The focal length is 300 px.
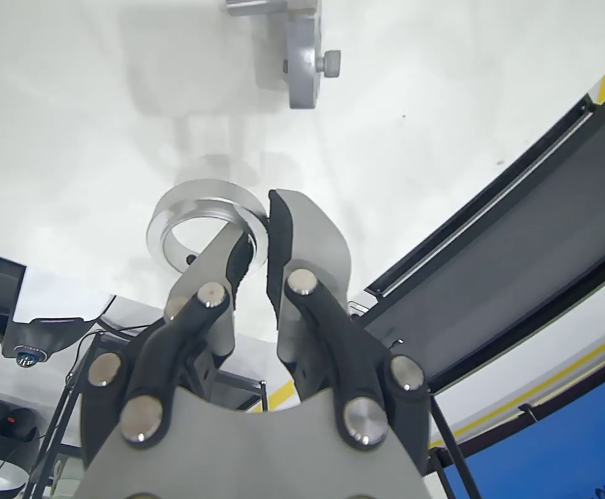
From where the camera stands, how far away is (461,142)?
0.158 meters

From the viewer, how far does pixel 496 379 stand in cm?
177.1

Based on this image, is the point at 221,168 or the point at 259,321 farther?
the point at 259,321

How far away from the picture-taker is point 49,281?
0.448 metres

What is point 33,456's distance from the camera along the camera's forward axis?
1.268 metres

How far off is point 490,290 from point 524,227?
143mm

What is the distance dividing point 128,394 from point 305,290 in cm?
4.9

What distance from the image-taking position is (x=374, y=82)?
0.129 meters

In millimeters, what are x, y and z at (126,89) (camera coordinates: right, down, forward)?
(-77, -69, 112)

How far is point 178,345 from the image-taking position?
0.240ft

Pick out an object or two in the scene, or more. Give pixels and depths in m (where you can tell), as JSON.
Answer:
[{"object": "metal ring", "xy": [191, 196]}, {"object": "L-shaped metal bracket", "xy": [300, 44], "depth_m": 0.093}]

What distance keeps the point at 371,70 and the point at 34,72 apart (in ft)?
0.479

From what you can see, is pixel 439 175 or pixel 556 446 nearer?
pixel 439 175

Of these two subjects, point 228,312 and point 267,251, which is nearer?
point 228,312

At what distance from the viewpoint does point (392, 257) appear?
0.211 m

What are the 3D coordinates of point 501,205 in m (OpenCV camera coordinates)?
(0.309, -0.067, 0.481)

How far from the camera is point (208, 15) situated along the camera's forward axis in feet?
0.329

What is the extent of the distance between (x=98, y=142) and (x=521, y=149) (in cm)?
22.4
